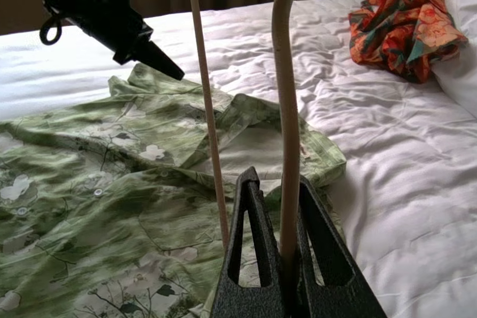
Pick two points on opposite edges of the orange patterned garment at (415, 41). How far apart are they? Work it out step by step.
Actual span ≈ 26.2 cm
Edge pixels: (350, 41), (467, 41)
Span in the image = 467 - 350 = 117 px
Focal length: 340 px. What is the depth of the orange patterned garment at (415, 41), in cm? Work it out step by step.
Distance = focal length · actual span / span in the image = 340 · 26.2 / 117 = 76.1 cm
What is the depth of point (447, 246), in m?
0.47
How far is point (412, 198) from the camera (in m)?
0.53
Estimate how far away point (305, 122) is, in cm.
63.2
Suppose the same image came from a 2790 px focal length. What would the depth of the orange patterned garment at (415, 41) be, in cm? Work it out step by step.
Distance = focal length · actual span / span in the image = 2790 · 26.2 / 117 = 624.8 cm
